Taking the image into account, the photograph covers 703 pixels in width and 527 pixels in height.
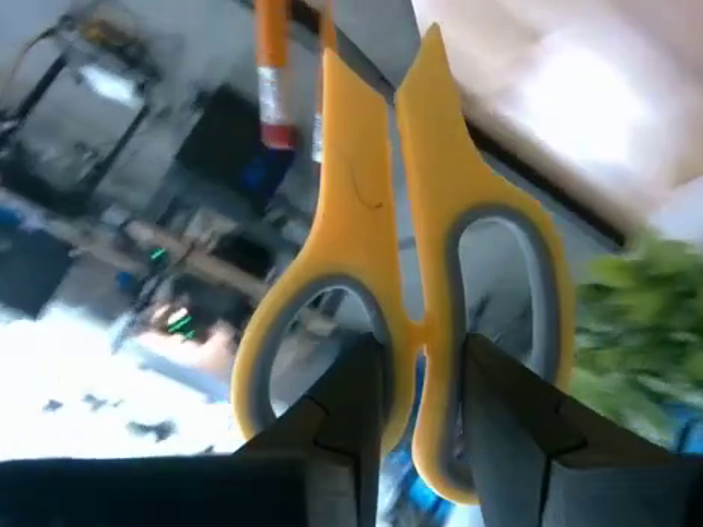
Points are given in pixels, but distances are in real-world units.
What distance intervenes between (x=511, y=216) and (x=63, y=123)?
10.716ft

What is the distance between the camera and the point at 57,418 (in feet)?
11.30

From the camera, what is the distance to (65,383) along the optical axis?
3.38 meters

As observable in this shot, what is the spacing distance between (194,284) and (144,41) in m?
1.48

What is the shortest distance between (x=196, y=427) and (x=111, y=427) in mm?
573

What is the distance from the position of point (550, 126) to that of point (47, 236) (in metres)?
3.19

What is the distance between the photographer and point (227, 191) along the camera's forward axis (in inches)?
97.99

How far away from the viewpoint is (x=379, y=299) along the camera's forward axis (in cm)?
9.3

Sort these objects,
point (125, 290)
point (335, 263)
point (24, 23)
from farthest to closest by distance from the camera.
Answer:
point (125, 290), point (24, 23), point (335, 263)

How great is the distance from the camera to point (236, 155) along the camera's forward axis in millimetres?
2472

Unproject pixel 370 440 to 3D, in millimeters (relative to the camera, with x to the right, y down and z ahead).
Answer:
(3, 25, 67)

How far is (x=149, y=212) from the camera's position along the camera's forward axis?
118.34 inches

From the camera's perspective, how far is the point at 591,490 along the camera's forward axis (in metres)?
0.05

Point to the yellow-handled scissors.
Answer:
[388,221]

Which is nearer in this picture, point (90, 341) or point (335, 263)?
point (335, 263)

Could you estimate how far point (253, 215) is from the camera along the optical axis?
8.266 ft

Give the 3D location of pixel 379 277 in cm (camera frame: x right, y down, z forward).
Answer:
(0.5, 0.3, 9.3)

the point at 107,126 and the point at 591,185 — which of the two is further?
the point at 107,126
